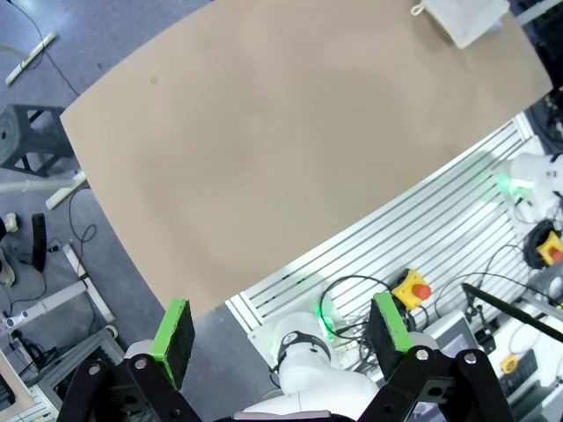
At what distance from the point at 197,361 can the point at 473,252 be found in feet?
4.959

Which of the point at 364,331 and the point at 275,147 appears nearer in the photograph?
the point at 275,147

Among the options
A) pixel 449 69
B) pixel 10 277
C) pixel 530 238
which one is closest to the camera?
pixel 449 69

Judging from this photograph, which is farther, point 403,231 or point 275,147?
point 403,231

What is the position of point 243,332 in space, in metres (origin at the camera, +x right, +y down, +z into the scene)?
(-0.199, 0.618, 1.624)

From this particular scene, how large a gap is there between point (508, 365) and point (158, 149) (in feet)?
3.909

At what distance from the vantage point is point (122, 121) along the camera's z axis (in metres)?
0.638

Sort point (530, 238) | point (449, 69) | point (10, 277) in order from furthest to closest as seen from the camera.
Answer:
1. point (10, 277)
2. point (530, 238)
3. point (449, 69)

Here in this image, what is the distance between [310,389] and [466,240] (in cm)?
62.1

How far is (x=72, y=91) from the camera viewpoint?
1.502 m

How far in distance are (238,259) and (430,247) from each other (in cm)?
51.2

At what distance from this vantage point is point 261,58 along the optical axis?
62.3 centimetres

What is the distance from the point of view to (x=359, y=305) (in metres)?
0.811

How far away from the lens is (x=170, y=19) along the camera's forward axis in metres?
1.456

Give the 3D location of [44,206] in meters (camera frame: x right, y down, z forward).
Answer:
(-1.446, -0.067, 1.582)

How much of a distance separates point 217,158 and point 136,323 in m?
1.419

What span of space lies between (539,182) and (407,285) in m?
0.468

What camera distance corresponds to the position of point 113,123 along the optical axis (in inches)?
25.12

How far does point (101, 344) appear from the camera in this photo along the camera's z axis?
1468mm

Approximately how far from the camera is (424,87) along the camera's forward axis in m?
0.624

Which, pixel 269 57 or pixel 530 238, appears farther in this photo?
pixel 530 238

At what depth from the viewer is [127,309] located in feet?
5.362

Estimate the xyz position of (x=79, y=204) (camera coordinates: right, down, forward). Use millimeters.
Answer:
(-1152, -72, 1583)
